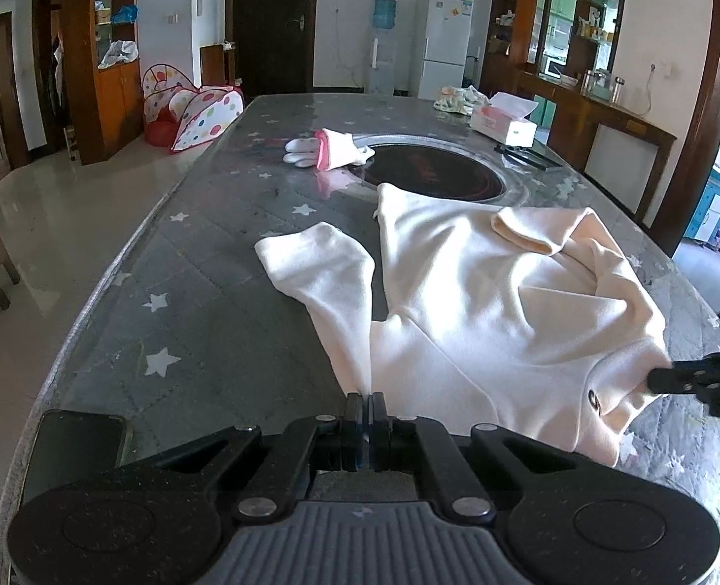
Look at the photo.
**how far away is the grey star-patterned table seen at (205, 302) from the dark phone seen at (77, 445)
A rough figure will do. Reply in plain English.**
Somewhere around 15 centimetres.

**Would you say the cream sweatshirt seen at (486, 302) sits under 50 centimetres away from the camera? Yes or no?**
yes

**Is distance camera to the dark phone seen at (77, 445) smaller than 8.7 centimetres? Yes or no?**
no

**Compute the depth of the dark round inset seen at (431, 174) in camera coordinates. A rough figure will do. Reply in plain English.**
The depth is 50 centimetres.

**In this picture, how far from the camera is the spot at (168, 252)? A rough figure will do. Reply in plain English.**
Estimated at 32 centimetres.

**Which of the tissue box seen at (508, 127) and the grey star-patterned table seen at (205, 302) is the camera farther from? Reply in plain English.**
The farther one is the tissue box.

